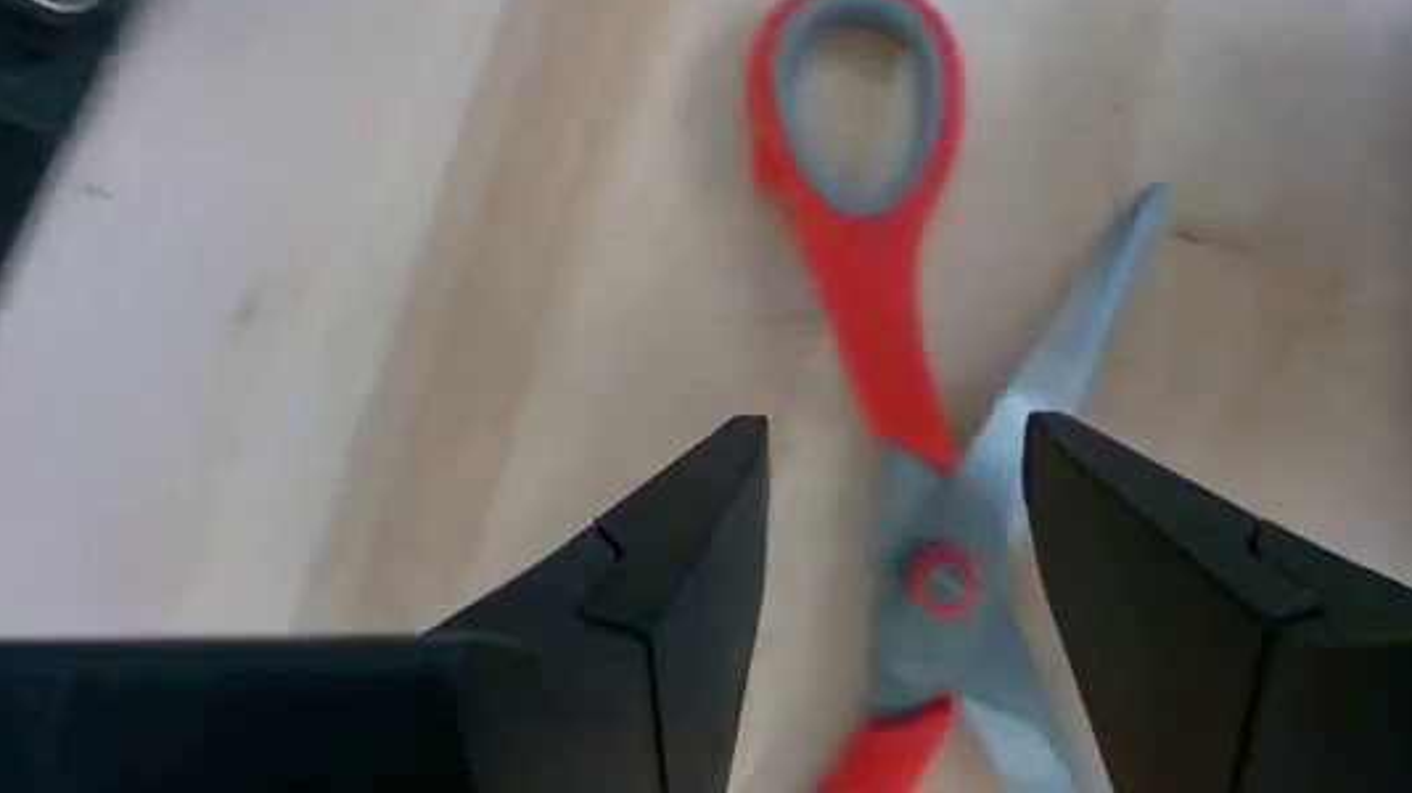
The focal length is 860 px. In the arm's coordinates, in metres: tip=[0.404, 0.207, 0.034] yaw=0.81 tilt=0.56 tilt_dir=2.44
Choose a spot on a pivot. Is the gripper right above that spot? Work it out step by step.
Pivot: pixel (937, 585)
Spot straight below the gripper: (903, 469)
Error right in the picture ≈ 0.005 m
Error up in the picture ≈ -0.019 m
Picture right, in the arm's axes = (cos(yaw), sin(yaw)) = (cos(0.81), sin(0.81)) = (0.689, 0.724)
Picture up, in the arm's axes = (-sin(yaw), cos(yaw)) = (-0.724, 0.689)
Move = error right × picture right + error up × picture up = 0.005 × (0.689, 0.724) + (-0.019) × (-0.724, 0.689) = (0.017, -0.009) m
New position = tip + move = (0.404, 0.207) + (0.017, -0.009) = (0.421, 0.198) m
Distance to move = √(0.017² + (-0.009)²) = 0.019 m
Lined up (within 0.02 m)? 0.019 < 0.02, so yes
